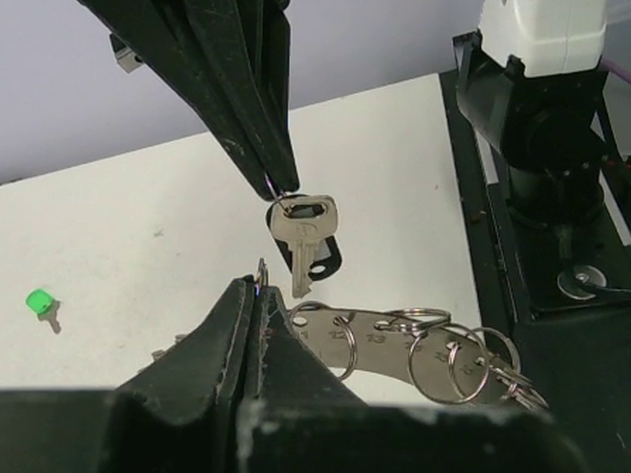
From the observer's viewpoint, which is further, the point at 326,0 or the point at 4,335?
the point at 326,0

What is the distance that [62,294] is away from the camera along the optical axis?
579 millimetres

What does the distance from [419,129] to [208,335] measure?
51.3cm

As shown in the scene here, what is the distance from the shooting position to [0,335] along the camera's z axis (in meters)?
0.563

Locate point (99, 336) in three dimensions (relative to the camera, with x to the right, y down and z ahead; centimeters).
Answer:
(-20.6, 9.6, 51.6)

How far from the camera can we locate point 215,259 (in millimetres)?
540

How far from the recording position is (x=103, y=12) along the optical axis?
0.550ft

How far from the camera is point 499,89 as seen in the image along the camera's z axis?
347 millimetres

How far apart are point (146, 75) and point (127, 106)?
0.061 meters

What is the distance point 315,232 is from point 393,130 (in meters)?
0.418

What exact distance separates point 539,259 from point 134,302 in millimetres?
364

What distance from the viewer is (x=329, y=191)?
1.827 feet

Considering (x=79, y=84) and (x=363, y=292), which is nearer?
(x=363, y=292)

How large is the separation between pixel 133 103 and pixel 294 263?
0.630 m

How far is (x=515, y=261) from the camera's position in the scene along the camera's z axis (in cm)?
42.7

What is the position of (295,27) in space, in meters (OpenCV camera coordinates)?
(-0.024, -0.252, 0.666)

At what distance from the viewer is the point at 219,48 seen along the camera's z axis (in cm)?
17.5

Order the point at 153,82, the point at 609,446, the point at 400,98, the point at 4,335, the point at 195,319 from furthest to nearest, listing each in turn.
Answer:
the point at 153,82, the point at 400,98, the point at 4,335, the point at 195,319, the point at 609,446

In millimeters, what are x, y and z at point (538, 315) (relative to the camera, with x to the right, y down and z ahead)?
(154, 55, 395)

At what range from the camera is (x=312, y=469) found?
3.1 cm

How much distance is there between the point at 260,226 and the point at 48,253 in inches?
11.06

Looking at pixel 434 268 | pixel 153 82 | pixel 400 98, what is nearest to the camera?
pixel 434 268

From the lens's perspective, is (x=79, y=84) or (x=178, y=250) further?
(x=79, y=84)
